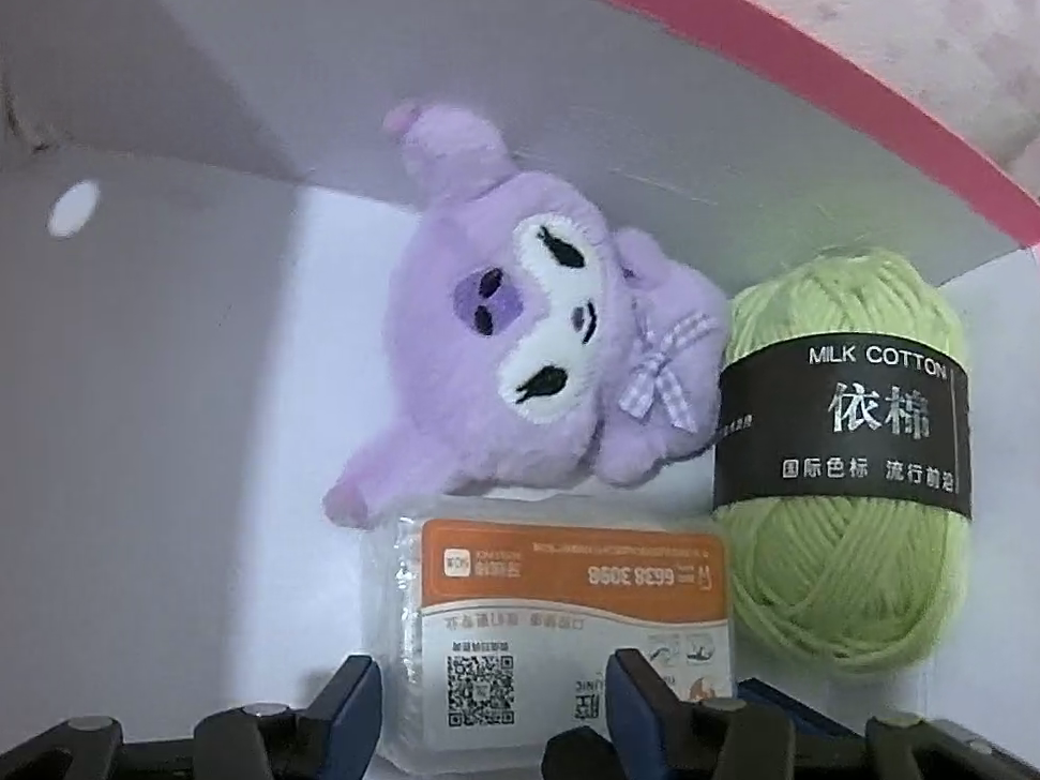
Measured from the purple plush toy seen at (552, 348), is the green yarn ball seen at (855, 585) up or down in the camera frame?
down
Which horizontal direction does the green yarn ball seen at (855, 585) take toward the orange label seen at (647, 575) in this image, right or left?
left
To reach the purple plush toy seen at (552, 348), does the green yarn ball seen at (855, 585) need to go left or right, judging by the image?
left
